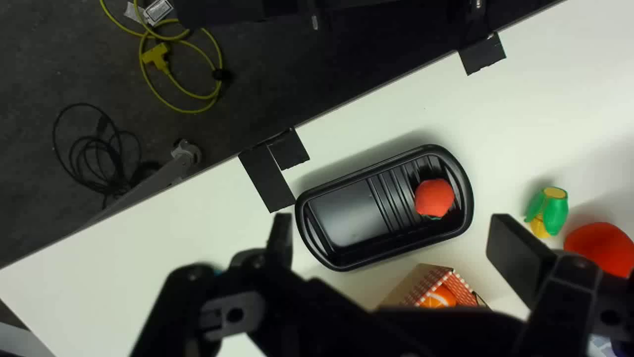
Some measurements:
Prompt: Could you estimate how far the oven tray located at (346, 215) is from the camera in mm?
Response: Approximately 580 millimeters.

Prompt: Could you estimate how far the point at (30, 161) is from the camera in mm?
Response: Approximately 1636 millimeters.

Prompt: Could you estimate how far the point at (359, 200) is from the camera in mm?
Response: Approximately 565 millimeters.

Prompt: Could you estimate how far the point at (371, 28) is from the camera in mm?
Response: Approximately 1237 millimeters.

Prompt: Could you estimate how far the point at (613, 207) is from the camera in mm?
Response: Approximately 514 millimeters.

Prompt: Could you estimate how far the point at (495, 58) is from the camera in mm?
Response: Approximately 460 millimeters.

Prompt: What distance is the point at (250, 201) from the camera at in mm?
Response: Approximately 594 millimeters.

